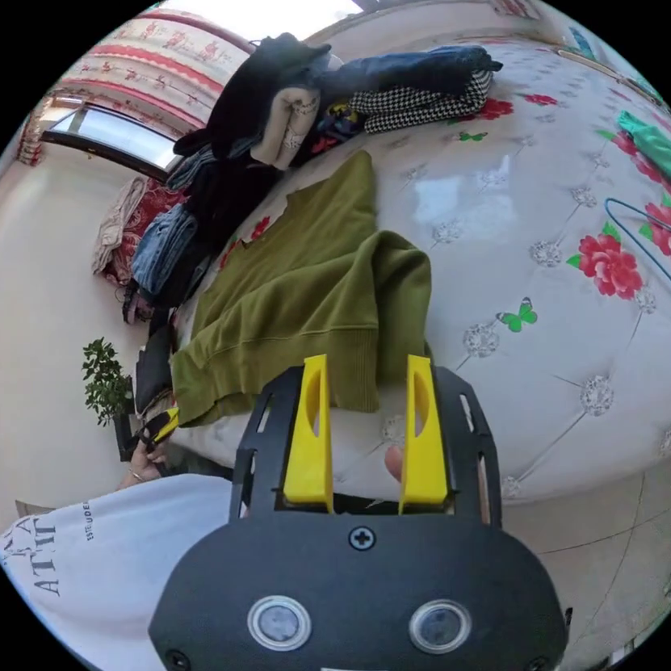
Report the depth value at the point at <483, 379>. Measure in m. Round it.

around 0.17 m

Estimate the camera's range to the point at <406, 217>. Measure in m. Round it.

around 0.27 m

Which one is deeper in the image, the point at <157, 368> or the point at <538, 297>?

the point at <157, 368>

